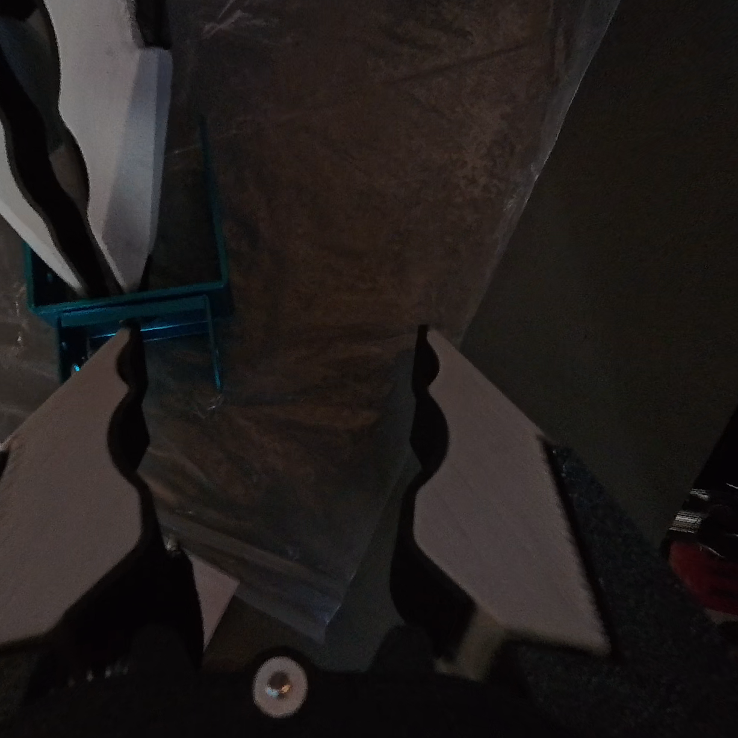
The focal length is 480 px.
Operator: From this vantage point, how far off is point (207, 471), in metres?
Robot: Roughly 0.141m.
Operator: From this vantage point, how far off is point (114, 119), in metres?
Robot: Roughly 0.102m.
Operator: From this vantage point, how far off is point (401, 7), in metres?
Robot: Roughly 0.202m.
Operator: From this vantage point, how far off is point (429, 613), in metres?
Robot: Roughly 0.074m.
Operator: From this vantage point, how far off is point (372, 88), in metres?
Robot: Roughly 0.189m.
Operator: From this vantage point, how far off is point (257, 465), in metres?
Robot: Roughly 0.145m.
